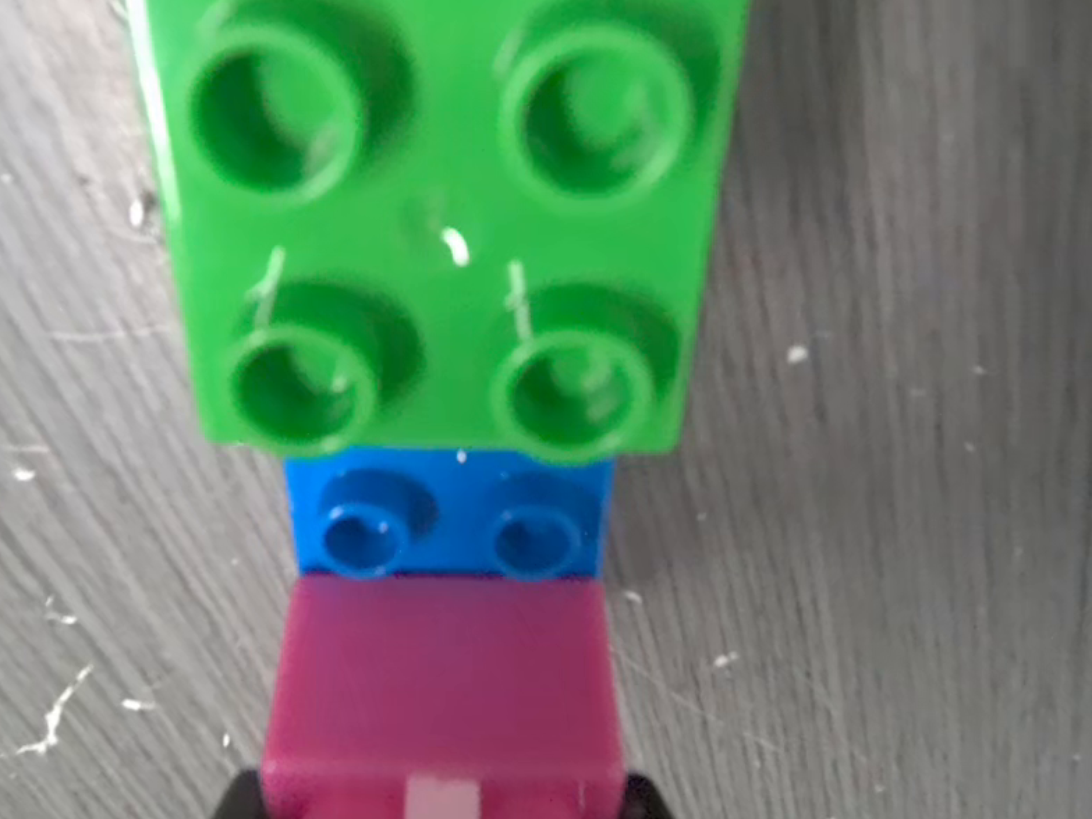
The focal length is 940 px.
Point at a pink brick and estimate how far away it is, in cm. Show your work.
Position in the image: (447, 699)
Endpoints: (262, 776), (621, 787)
Size in the image = √((621 - 262)² + (787 - 776)²) = 359 px
Actual size ≈ 3.1 cm
Depth = focal length × actual size / size in the image = 940 × 3.1 / 359 = 8.1 cm
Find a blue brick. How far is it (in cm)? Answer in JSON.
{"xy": [392, 507], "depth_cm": 8.6}
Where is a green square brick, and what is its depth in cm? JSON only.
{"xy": [438, 43], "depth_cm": 5.6}
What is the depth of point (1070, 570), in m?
0.119
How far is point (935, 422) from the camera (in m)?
0.108
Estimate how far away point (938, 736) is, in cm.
13.8
